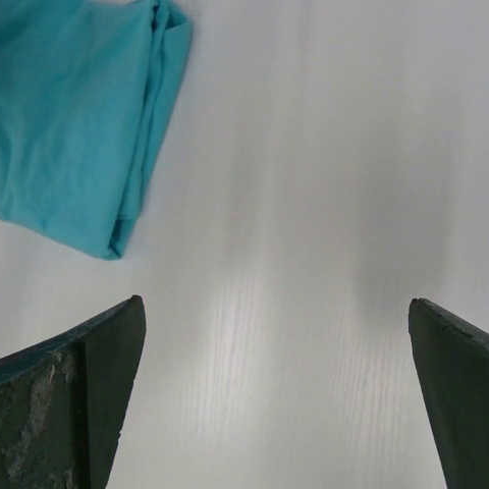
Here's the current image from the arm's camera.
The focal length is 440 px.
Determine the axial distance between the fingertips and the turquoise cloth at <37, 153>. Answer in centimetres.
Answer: Along where the gripper points, the separation between its tips and the turquoise cloth at <37, 153> is 22.5 cm.
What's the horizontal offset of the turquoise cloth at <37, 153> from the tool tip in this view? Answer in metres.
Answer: The off-center distance of the turquoise cloth at <37, 153> from the gripper centerline is 0.211 m to the left.
